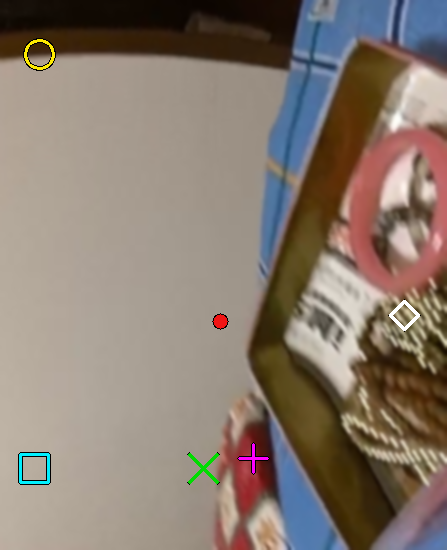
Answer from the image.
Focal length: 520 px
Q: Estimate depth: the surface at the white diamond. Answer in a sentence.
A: It's roughly 21.6 centimetres from the lens.
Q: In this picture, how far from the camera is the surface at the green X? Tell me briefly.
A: 161.4 centimetres from the camera.
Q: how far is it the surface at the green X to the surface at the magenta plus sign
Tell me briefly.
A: ~119.9 centimetres
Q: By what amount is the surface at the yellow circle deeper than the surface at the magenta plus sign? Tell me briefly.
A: Approximately 56.4 centimetres.
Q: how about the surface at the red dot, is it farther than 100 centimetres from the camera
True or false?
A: True
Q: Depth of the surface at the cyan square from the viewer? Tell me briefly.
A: Looks like 139.4 centimetres.
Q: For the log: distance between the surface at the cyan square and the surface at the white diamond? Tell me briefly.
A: Close to 144.7 centimetres.
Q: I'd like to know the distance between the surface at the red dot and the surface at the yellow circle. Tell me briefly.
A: Just about 88.9 centimetres.
